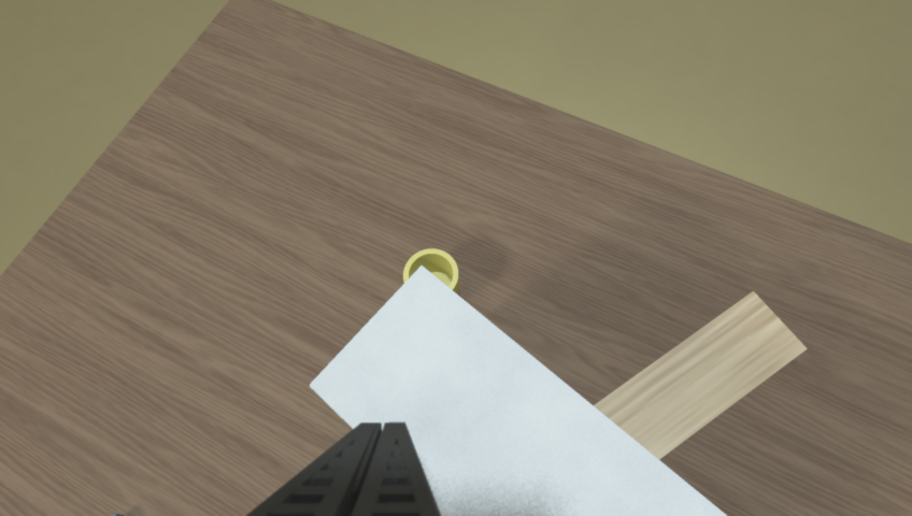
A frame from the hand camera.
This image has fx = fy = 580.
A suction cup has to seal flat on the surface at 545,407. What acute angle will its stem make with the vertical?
0 degrees.
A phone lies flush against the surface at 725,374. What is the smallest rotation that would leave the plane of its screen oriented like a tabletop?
0 degrees.
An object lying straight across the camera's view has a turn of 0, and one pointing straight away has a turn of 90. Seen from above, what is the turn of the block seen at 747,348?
33 degrees.
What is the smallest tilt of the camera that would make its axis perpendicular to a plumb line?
68 degrees.
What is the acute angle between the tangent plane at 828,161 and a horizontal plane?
0 degrees.
